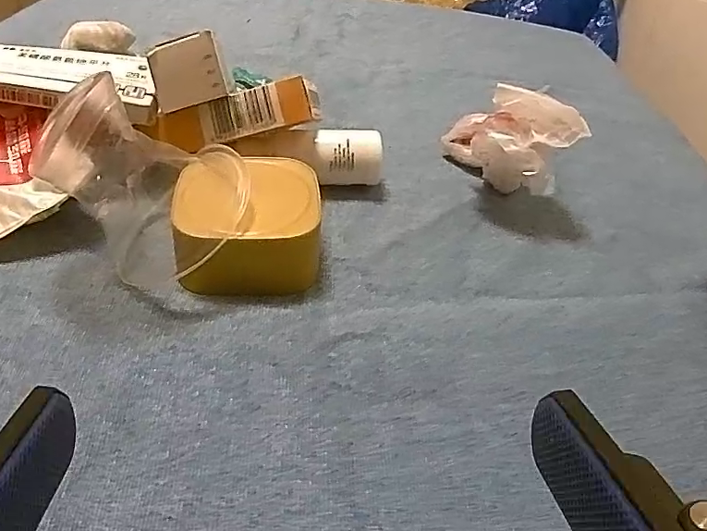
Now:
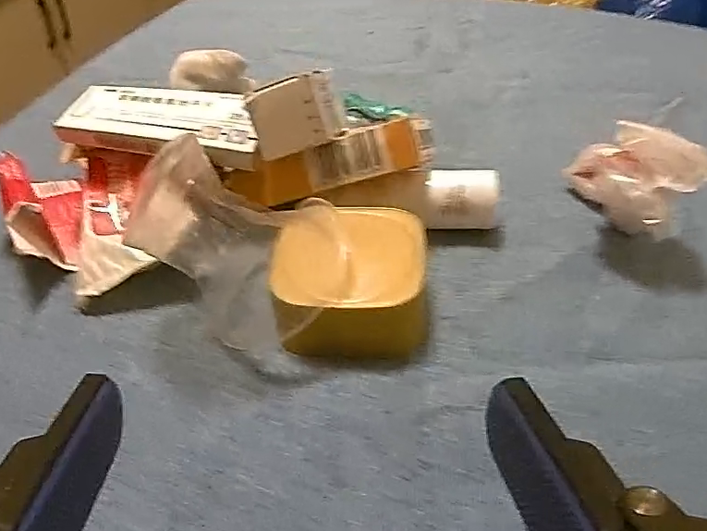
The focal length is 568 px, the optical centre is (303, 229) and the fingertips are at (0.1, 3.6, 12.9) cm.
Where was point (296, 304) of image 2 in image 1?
[200, 237]
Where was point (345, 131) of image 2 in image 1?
[238, 90]
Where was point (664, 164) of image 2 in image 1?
[540, 124]
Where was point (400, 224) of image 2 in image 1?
[294, 171]
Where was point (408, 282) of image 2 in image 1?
[307, 218]
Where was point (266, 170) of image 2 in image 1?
[161, 125]
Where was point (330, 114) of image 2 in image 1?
[226, 70]
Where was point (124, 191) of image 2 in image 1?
[21, 144]
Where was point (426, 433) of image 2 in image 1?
[333, 358]
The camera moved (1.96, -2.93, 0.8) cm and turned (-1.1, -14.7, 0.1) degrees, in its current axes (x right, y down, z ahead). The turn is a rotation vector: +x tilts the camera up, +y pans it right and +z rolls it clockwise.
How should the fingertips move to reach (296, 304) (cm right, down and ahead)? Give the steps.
Same point in image 1: (200, 237)
Lens distortion: small
Corrected for the turn = (200, 237) rotated by (1.1, 14.7, -0.1) degrees = (347, 226)
Parallax in y = 226 - 304 = -78 px
Pixels from centre = 226 - 229 = -3 px
Depth = (focal length × move down - pixels from centre × move ahead) / parallax = (568 × (-2.93) - (-3) × 0.8) / (-78) = (-1664.24 - (-2.4)) / (-78) = -1661.84 / (-78) = 21.3 cm
Right of the camera = (x - centre x) × depth / focal length = (296 - 303) × 21.3 / 568 = -0.3 cm
Down from the camera = (y - centre y) × depth / focal length = (304 - 229) × 21.3 / 568 = 2.8 cm
Offset = (right, down, depth) - fingertips = (-0.3, 2.8, 21.3) - (0.1, 3.6, 12.9) = (-0.4, -0.8, 8.4) cm
Between the fingers? no
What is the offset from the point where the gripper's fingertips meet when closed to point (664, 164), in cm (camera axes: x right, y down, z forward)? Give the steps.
Same point in image 1: (540, 124)
Lens distortion: too large to triangulate
Estimated depth ≈ 22.1 cm
Right of the camera ≈ 16.5 cm
Down from the camera ≈ -3.0 cm
Offset = (right, down, depth) - fingertips = (16.5, -3.0, 22.1) - (0.1, 3.6, 12.9) = (16.4, -6.6, 9.2) cm
Between the fingers? no
